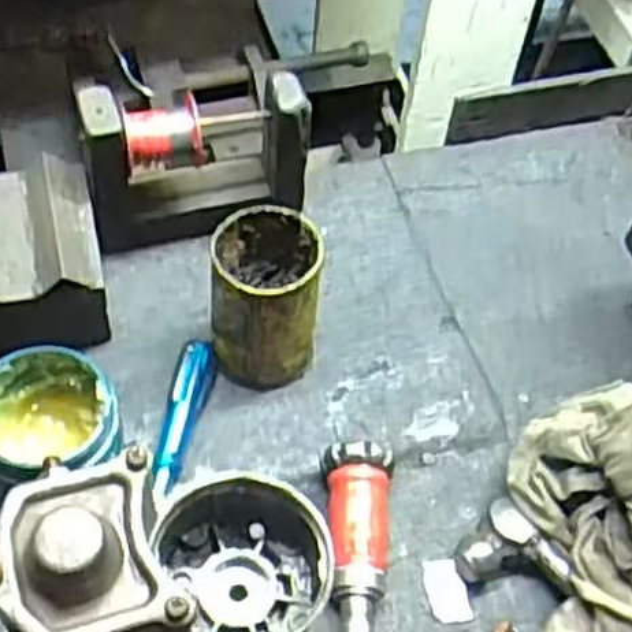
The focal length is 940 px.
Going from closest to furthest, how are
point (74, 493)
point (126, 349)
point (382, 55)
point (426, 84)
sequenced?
point (74, 493), point (126, 349), point (426, 84), point (382, 55)

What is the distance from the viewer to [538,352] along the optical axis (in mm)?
752

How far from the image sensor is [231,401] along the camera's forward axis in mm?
688

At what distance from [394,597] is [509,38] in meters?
0.597

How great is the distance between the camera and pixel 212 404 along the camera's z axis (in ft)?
2.244

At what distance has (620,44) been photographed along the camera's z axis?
3.754 feet

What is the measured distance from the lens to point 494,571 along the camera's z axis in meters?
0.608

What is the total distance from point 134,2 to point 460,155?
6.577 feet

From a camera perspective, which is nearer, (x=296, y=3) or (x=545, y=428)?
(x=545, y=428)

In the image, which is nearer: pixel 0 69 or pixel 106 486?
pixel 106 486

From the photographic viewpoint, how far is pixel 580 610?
577 mm

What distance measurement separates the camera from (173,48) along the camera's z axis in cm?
261.3

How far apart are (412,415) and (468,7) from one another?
0.432 meters

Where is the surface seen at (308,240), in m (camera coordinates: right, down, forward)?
(-0.006, -0.052, 0.656)

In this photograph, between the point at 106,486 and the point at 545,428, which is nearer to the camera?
the point at 106,486

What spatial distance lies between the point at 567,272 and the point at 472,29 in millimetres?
287

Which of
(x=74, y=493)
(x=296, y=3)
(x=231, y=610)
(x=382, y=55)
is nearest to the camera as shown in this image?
(x=74, y=493)

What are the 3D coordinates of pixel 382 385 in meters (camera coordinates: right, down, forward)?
(0.049, 0.052, 0.712)

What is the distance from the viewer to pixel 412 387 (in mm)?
714

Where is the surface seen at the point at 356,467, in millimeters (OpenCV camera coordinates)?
(26, 101, 625)

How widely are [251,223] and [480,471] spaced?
240mm

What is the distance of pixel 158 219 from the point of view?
74.7 cm

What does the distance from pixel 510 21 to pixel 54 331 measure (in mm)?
551
